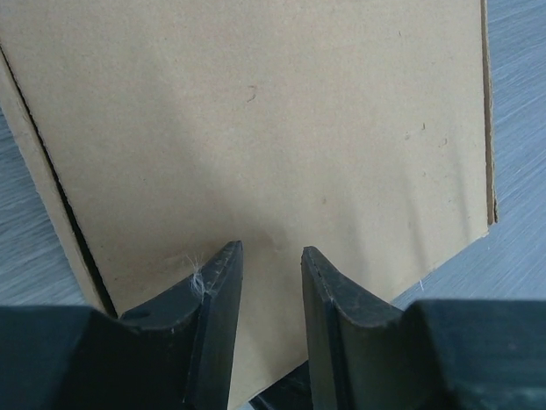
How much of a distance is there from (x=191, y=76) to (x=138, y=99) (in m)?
0.02

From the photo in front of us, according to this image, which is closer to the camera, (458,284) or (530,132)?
(458,284)

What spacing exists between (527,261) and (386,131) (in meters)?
0.38

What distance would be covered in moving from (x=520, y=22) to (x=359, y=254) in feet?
1.08

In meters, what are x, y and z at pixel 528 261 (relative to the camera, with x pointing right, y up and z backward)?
(0.341, -0.075, -0.453)

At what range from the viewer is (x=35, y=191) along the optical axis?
0.15 m

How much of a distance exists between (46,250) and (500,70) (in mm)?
413

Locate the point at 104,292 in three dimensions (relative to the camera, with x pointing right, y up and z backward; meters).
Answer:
(-0.067, -0.035, -0.135)

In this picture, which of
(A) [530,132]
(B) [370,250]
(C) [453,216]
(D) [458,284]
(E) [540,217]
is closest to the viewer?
(B) [370,250]

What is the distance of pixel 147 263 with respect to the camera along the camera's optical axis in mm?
140

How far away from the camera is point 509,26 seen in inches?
13.30

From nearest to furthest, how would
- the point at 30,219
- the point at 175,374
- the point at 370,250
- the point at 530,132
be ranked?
the point at 175,374 < the point at 30,219 < the point at 370,250 < the point at 530,132

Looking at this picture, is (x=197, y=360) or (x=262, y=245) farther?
(x=262, y=245)

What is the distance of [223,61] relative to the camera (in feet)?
0.49

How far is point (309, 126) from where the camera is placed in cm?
17.8

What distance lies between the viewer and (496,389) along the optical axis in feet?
0.10

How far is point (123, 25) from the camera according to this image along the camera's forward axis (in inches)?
5.07

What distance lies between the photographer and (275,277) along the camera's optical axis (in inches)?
6.70

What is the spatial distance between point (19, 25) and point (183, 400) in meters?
0.13

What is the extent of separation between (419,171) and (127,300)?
0.18 metres

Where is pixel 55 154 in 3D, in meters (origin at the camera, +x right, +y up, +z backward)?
(-0.078, 0.018, -0.122)

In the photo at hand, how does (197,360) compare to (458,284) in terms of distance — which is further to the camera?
(458,284)

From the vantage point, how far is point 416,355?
0.146 ft
